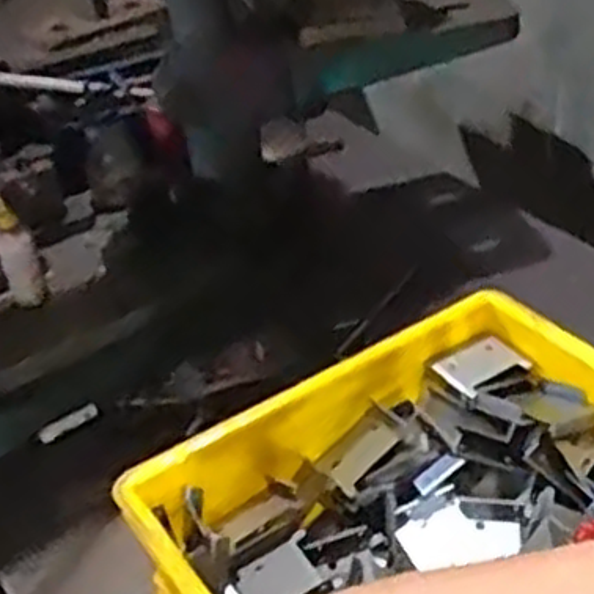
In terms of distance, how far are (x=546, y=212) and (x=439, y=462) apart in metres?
1.134

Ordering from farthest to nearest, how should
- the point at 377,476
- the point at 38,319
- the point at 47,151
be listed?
the point at 47,151 → the point at 38,319 → the point at 377,476

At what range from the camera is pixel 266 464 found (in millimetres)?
728

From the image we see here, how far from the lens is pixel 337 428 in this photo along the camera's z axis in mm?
752

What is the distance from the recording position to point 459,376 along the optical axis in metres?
0.760

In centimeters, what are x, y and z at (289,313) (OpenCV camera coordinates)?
(-0.7, 2.0, 120.9)

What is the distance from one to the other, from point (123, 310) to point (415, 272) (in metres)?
0.345

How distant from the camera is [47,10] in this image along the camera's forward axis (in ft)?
6.915

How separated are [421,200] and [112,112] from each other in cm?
41.5

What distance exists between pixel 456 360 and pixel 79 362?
19.76 inches

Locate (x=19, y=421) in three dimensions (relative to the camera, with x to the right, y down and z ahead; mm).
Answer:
(-290, 133, 1108)

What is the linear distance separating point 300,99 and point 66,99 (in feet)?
1.440

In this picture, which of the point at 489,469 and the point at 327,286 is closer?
the point at 489,469

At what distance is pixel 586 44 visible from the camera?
1560mm

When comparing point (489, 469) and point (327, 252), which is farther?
point (327, 252)

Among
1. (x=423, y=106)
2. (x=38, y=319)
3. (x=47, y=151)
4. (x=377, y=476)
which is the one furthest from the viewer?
(x=423, y=106)

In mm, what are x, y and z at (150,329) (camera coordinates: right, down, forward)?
(-163, 37, 1167)

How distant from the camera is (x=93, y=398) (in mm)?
1141

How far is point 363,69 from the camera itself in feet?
3.907

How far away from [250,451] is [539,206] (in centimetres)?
117.7

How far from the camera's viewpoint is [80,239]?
4.153 feet

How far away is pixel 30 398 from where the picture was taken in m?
1.107

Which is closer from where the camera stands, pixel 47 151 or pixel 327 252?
pixel 327 252
